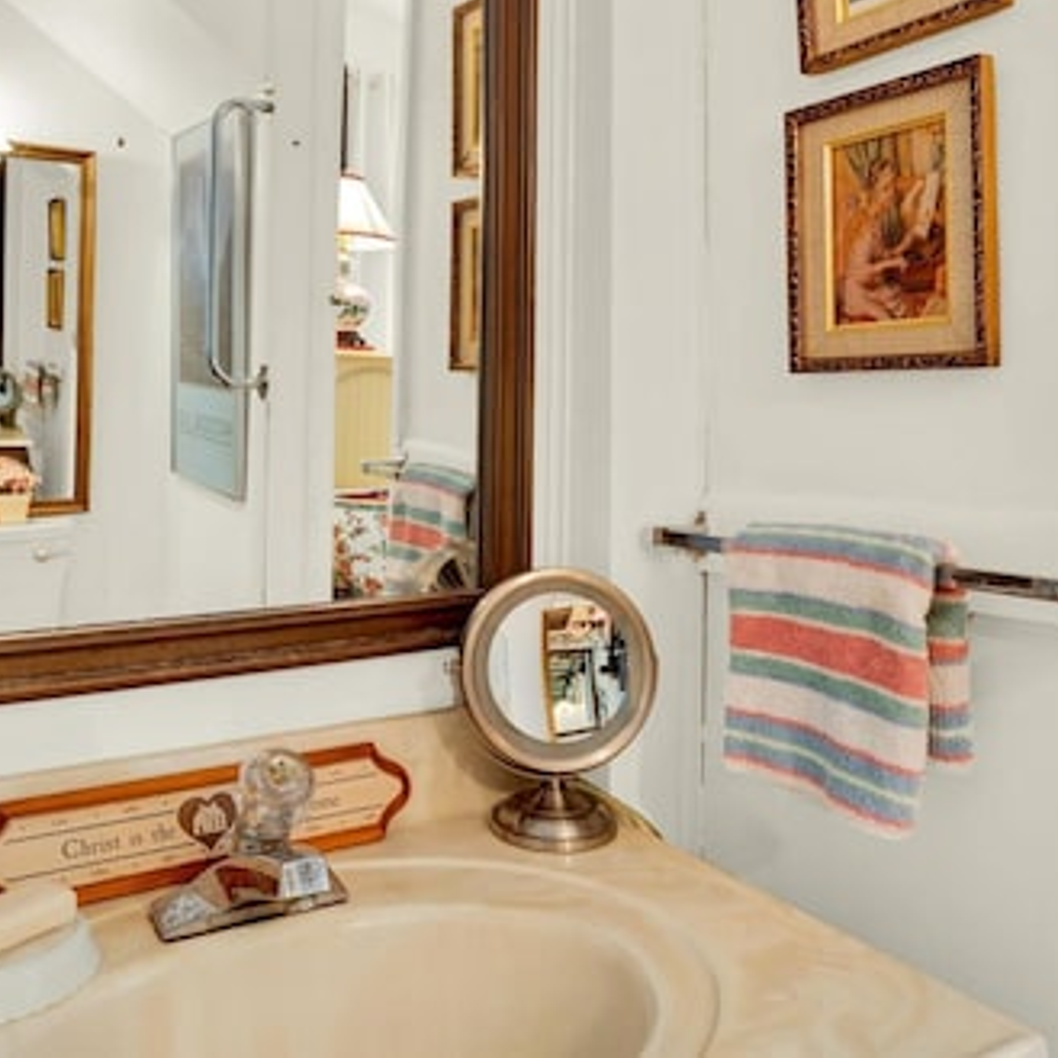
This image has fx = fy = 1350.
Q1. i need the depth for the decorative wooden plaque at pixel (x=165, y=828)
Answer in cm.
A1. Approx. 120.3 cm.

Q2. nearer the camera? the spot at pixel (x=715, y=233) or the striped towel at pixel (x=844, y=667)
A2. The striped towel at pixel (x=844, y=667).

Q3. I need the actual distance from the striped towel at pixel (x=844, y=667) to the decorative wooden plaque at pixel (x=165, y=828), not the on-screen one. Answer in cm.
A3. Approx. 61.9 cm.

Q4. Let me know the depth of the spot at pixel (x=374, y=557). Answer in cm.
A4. Approx. 137.1 cm.

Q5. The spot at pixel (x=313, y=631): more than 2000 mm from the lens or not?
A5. No.

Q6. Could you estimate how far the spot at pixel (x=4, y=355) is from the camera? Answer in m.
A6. Approx. 1.186 m.

